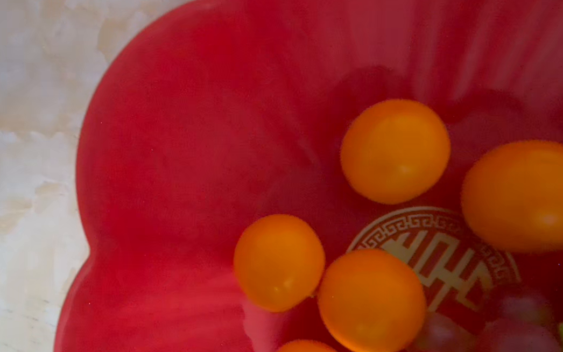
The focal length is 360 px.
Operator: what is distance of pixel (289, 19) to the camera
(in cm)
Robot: 12.7cm
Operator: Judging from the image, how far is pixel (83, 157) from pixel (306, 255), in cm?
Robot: 8.1cm
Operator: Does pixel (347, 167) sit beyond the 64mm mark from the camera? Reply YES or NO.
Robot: YES
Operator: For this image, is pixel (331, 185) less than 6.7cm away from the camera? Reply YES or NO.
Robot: NO
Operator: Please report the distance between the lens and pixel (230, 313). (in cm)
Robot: 14.6cm
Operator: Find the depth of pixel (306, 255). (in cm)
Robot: 12.5cm
